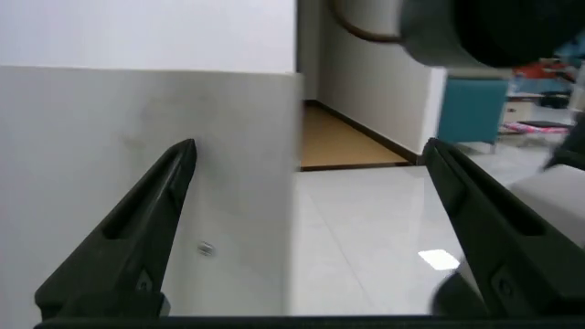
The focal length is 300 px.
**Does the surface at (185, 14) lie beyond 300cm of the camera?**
No.

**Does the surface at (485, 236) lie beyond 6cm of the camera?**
Yes.

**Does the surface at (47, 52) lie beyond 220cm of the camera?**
No.

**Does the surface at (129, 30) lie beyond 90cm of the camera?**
Yes.

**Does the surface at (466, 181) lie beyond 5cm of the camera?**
Yes.

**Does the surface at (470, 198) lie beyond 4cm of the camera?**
Yes.

